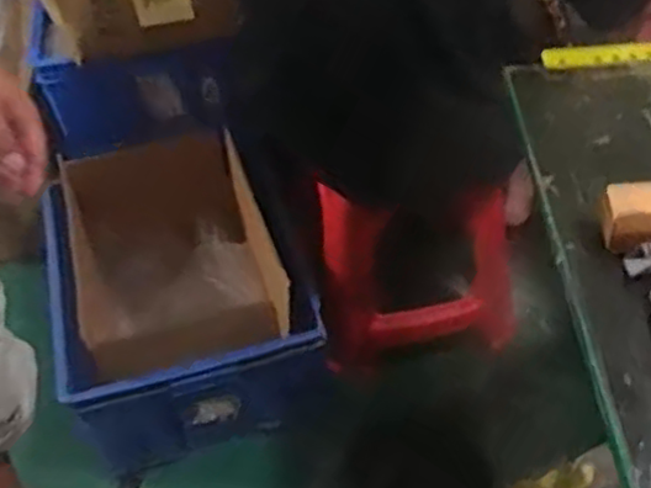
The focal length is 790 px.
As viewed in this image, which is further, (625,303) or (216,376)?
(216,376)

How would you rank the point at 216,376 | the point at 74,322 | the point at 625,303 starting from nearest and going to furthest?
the point at 625,303 → the point at 216,376 → the point at 74,322

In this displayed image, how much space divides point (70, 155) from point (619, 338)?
1.251 metres

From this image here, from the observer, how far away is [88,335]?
1.437m

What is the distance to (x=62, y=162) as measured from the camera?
5.024ft

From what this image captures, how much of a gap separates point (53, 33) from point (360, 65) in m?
0.557

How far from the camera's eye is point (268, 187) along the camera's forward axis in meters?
1.546

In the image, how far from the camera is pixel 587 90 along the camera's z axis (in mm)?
709

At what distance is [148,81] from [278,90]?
0.239m

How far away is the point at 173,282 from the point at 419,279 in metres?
0.474

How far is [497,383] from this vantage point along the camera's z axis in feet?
4.450

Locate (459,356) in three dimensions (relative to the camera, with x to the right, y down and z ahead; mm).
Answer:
(226, 190, 1307)

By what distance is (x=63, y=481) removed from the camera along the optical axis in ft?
4.253

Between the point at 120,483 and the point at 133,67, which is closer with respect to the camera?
the point at 120,483

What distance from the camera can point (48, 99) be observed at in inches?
58.81

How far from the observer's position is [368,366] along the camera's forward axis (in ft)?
4.315

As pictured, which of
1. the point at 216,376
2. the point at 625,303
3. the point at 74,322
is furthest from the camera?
the point at 74,322

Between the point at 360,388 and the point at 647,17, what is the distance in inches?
28.24

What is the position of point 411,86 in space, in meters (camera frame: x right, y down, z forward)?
(0.151, -0.269, 1.367)

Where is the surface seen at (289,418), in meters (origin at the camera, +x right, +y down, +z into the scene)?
(-0.056, 0.289, 1.317)

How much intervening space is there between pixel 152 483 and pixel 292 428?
0.239m

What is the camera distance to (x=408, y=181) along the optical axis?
1.384 metres

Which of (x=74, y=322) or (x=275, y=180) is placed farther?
(x=275, y=180)
